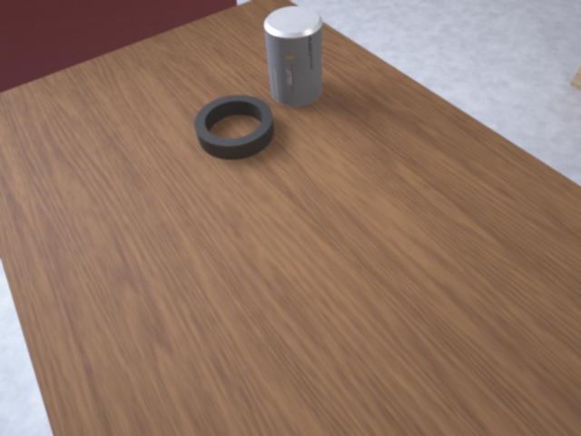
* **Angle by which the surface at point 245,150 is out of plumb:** 0°
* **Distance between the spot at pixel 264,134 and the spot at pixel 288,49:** 4.3in
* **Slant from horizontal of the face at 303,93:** 90°
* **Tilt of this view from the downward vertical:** 37°
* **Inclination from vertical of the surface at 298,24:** 90°
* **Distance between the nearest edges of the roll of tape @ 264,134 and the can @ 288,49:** 1.1in
